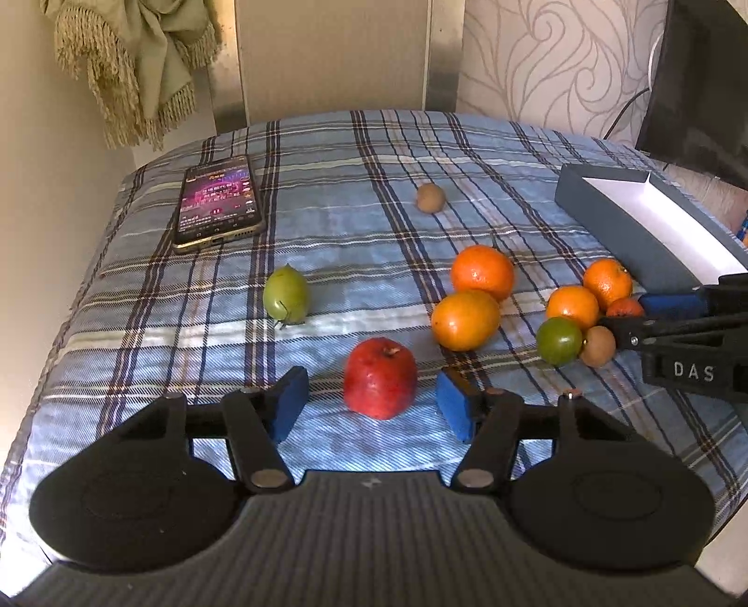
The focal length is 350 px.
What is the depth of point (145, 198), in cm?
31.2
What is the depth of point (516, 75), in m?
0.518
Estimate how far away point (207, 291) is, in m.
0.211
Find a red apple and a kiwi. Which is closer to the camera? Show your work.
Red apple: pixel (379, 378), depth: about 13.7 cm
Kiwi: pixel (430, 198), depth: about 27.2 cm
Compare the depths: 13.7 < 27.2
Closer: red apple
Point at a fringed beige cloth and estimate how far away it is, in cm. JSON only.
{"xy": [134, 60], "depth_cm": 26.3}
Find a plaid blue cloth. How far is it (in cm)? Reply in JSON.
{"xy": [351, 243], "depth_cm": 24.9}
